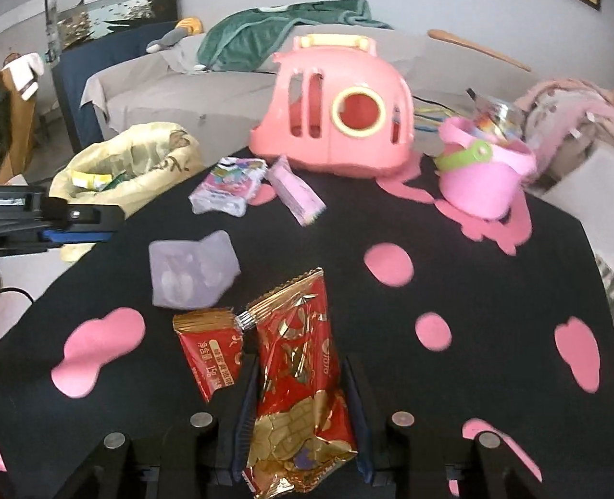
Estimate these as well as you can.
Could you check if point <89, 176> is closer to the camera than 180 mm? no
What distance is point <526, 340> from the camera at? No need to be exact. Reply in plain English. The distance from the camera to point <526, 340> comes out to 171 mm.
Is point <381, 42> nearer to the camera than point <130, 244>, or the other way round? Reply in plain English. Point <130, 244> and point <381, 42> differ in depth, and the closer of them is point <130, 244>.
